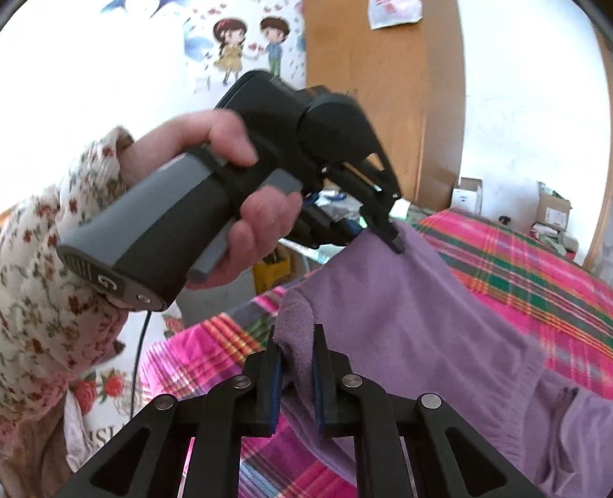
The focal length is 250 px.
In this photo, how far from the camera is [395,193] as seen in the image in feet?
0.642

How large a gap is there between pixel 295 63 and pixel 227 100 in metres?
1.622

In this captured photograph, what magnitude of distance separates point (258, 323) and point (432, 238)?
0.327 meters

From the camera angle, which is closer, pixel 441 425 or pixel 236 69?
pixel 441 425

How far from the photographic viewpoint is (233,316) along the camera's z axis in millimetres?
248

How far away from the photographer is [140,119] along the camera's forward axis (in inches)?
37.52

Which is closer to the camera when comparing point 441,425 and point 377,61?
point 441,425

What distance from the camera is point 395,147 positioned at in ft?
3.493

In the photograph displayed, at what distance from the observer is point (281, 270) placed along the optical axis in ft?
4.285

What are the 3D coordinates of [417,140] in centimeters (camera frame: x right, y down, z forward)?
(48.6, -47.9, 96.3)

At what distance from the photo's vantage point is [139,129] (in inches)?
38.23

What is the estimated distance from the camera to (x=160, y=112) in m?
1.001

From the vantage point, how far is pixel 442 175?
119.4 cm

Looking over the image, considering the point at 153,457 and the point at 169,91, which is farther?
the point at 169,91

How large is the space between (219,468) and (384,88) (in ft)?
4.259

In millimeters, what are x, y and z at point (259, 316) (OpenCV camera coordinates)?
(-48, 68, 249)

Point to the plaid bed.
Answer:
(547, 272)

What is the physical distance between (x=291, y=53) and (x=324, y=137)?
1.618m
